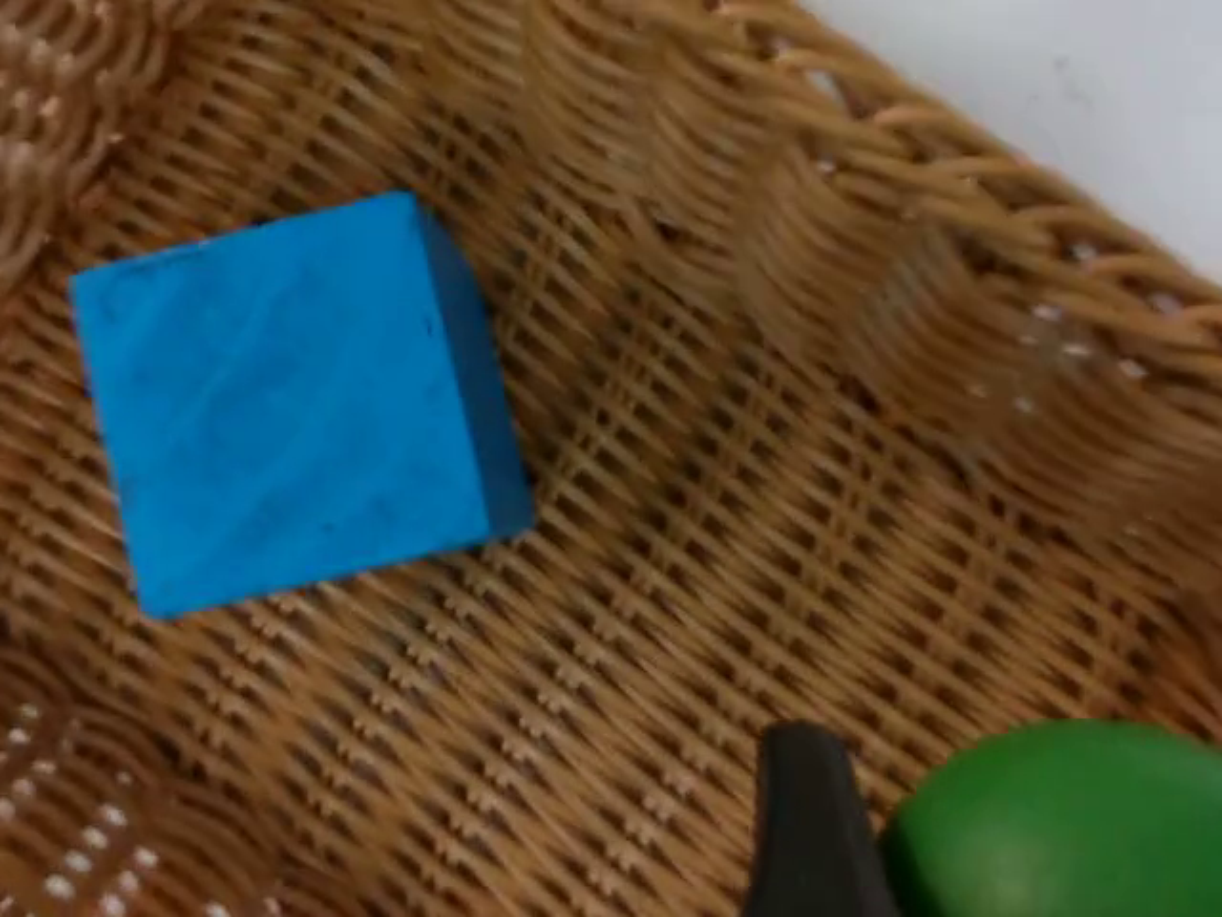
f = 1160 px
Order the blue block and the green ball by distance to the camera: which is closest?
Answer: The green ball, I think.
How far apart are the green ball at [1075, 816] and the blue block at [294, 377] in real space, point to point? Round it.
Answer: Roughly 4 inches in a straight line.
I'd like the distance from the camera to the basket. Round it.
Answer: Estimated at 8 inches.
Is the blue block's width under 6 inches? Answer yes or no.
Answer: Yes.
